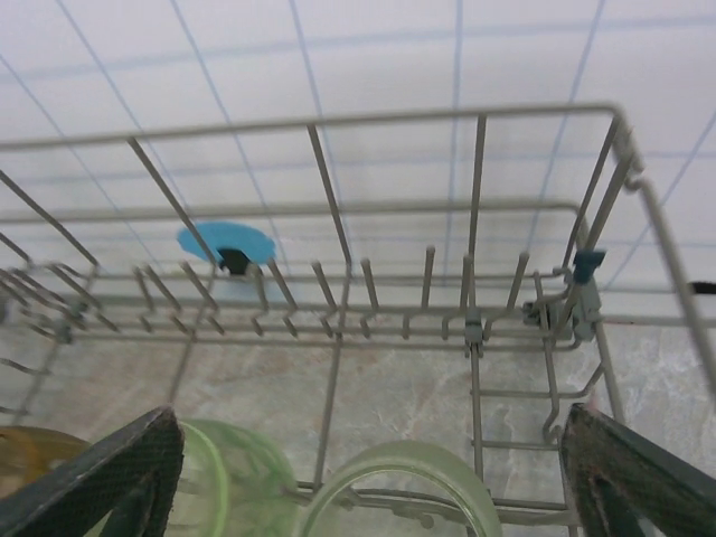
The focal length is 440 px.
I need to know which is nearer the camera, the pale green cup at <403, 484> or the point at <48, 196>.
pale green cup at <403, 484>
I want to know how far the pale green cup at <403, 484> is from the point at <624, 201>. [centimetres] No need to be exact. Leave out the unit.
23
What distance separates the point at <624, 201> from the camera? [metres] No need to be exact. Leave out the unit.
0.28
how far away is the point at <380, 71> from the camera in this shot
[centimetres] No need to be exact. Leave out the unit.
23
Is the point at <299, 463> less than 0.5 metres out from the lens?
Yes.
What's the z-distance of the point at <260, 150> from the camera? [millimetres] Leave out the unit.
290
